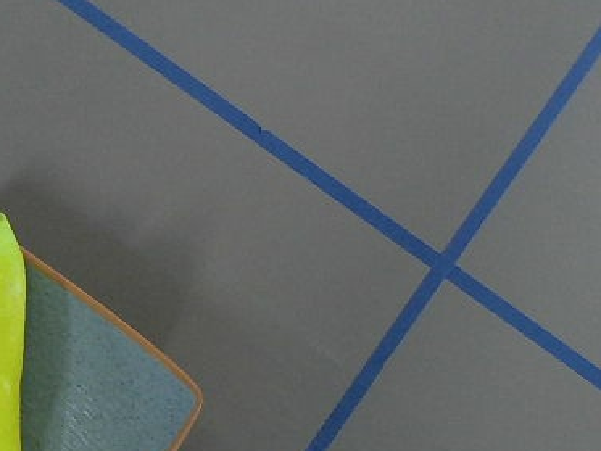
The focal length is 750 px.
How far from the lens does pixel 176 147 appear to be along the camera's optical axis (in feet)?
1.46

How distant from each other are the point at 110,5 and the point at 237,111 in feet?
0.31

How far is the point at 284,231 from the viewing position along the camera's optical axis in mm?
442

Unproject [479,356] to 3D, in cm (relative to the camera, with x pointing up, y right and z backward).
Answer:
(-7.9, 10.7, -43.9)

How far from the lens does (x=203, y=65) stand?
449 millimetres

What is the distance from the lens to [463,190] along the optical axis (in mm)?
448

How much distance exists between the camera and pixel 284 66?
451 mm

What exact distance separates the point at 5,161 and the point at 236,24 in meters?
0.15

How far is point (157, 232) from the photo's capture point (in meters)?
0.44

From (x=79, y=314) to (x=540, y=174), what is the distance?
0.909 ft

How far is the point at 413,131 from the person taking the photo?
0.45m

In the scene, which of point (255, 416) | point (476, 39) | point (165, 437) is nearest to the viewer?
point (165, 437)

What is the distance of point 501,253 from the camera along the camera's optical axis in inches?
17.54

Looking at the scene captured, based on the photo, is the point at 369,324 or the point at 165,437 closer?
the point at 165,437

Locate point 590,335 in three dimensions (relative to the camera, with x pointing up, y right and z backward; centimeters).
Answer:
(-6.7, 17.6, -44.3)

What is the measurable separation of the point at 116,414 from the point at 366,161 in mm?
200

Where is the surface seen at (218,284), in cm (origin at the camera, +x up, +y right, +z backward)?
(-3.4, -4.8, -43.7)

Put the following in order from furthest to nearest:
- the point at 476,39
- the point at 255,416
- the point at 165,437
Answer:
1. the point at 476,39
2. the point at 255,416
3. the point at 165,437

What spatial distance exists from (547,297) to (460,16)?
17.8 centimetres

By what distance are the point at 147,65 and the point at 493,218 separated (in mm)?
224

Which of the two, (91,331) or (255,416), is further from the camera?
(255,416)

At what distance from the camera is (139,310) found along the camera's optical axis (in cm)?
43.3

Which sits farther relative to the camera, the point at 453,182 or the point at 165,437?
the point at 453,182
